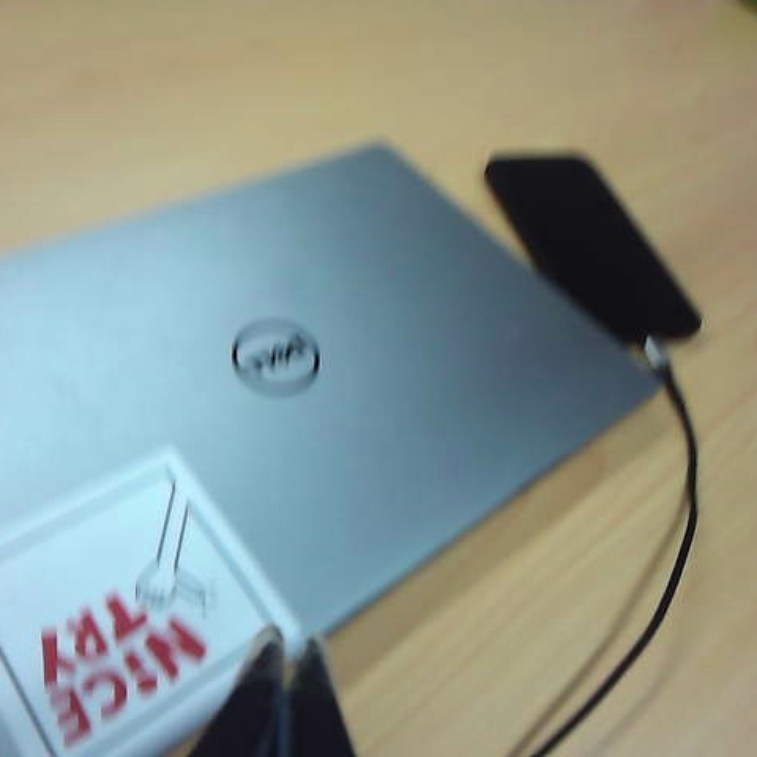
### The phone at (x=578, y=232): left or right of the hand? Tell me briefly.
Right.

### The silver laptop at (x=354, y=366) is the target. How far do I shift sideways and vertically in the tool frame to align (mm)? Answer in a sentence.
It's 5 mm to the right and 75 mm down in the gripper's frame.

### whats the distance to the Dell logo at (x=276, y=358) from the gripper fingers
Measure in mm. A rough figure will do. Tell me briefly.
My estimate: 236 mm.

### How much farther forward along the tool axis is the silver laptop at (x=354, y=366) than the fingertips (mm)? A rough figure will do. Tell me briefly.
About 228 mm.

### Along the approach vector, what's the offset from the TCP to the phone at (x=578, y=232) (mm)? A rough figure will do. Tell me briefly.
Approximately 368 mm.

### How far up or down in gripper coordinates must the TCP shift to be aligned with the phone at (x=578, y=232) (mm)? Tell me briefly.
Go 55 mm down.

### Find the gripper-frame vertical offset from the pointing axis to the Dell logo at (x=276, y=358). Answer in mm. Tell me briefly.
Move 69 mm down.

